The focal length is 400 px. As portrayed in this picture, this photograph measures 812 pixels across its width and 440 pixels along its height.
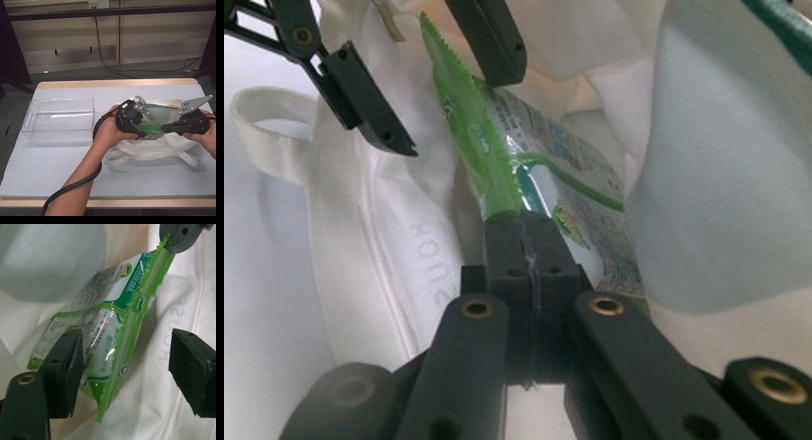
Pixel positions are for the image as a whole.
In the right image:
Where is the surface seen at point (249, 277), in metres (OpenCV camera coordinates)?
(-0.147, 0.032, 0.205)

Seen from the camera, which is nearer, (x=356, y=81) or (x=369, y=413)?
(x=369, y=413)

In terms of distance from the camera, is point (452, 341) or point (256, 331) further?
point (256, 331)

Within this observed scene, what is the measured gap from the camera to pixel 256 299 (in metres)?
0.20

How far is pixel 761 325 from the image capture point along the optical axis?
0.13 m

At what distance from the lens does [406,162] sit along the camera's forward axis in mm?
192

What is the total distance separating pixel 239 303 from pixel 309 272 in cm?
3.8

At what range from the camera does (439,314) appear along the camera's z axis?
0.14 m

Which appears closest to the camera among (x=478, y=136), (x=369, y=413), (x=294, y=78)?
(x=369, y=413)

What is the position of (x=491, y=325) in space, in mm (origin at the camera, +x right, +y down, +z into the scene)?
(-5, 18, 67)

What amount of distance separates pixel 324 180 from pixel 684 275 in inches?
6.79

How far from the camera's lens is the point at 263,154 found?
189mm

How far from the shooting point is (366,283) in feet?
0.59

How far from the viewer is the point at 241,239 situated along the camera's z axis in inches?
8.52

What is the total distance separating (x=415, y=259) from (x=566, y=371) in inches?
3.68

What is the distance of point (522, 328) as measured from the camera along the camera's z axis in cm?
8.0

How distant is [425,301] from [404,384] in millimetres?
92
